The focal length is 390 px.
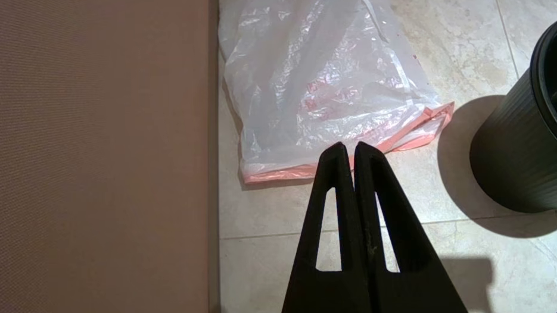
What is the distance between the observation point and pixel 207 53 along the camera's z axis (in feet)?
2.370

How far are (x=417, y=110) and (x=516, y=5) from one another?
0.360 metres

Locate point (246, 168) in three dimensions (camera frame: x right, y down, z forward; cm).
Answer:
(-5.4, 2.0, 66.4)

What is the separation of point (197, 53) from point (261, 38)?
0.164 meters

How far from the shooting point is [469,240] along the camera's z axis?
64.9 cm

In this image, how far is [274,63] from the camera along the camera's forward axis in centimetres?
71.3

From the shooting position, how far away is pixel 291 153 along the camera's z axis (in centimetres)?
68.7

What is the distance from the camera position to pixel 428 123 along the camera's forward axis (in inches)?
28.81

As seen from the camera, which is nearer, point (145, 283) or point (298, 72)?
point (145, 283)

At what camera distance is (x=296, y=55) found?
703mm

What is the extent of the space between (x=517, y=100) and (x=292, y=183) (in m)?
0.381

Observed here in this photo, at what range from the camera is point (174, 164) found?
0.517 m

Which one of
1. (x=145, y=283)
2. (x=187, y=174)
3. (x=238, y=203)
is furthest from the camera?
(x=238, y=203)

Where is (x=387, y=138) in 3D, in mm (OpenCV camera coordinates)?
(201, -34, 715)

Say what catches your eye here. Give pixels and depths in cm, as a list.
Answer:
- new bag (321, 72): 72.4 cm

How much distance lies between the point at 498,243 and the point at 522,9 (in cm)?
52.1

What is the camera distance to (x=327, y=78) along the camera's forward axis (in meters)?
0.728
